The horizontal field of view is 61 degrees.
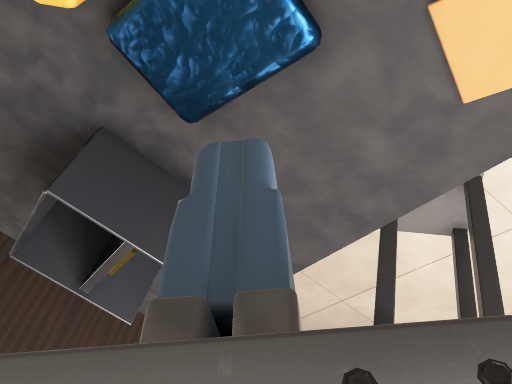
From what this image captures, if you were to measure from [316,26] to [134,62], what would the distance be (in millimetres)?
181

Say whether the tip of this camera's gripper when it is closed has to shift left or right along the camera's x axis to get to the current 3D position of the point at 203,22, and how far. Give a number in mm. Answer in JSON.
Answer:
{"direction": "left", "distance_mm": 42}

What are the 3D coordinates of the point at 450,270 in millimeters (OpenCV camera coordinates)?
(718, 290, 1613)

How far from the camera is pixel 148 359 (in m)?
0.066

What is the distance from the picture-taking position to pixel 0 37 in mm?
488

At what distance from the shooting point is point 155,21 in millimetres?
393

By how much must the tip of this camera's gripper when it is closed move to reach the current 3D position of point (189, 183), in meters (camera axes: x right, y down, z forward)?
(-0.084, -0.011, 0.442)

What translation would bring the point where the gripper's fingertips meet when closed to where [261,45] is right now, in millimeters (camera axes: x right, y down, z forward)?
(9, -128, 252)

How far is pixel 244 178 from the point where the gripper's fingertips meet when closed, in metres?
0.027

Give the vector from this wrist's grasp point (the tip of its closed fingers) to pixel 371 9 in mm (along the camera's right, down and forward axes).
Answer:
(101, -153, 237)

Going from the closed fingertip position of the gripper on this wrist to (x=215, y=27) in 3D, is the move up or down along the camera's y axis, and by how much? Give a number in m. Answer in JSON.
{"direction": "up", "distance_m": 0.144}

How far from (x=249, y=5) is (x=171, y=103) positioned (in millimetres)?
138

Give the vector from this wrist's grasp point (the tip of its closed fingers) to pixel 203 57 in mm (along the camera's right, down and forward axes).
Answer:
(-45, -125, 274)

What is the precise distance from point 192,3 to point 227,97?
9.3cm

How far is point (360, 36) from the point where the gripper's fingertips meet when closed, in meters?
0.305

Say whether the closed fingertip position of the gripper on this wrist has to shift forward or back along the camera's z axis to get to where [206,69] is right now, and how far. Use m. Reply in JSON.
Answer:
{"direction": "forward", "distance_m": 0.282}

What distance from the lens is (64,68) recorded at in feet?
1.624

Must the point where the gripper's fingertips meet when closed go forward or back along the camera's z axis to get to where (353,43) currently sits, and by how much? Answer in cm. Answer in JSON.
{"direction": "forward", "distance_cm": 26.0}

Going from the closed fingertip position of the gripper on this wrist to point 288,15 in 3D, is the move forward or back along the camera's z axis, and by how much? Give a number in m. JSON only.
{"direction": "forward", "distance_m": 0.229}

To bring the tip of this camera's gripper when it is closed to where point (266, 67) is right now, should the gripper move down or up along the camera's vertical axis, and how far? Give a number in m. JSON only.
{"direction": "up", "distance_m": 0.113}
